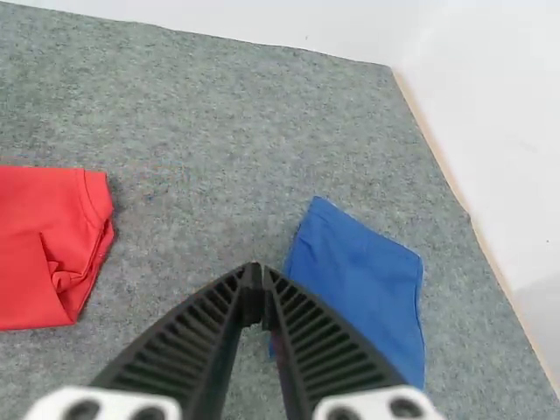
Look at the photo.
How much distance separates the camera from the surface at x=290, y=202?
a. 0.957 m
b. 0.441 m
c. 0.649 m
b. 0.441 m
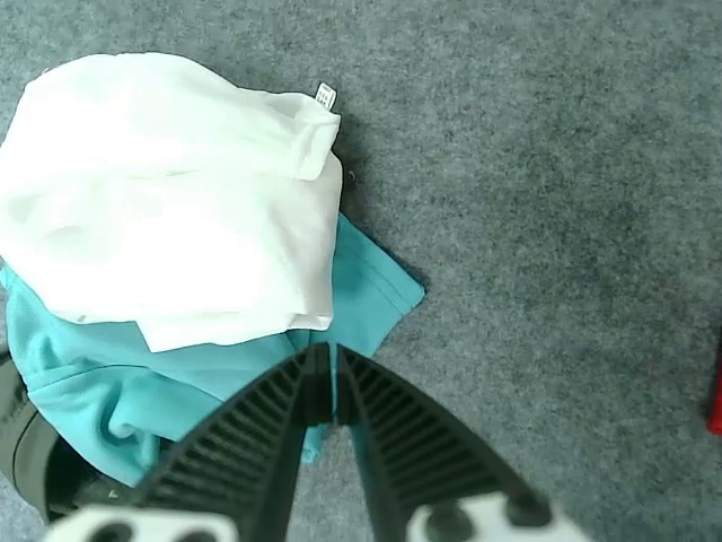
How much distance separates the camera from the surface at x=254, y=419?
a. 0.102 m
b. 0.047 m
a. 0.102 m
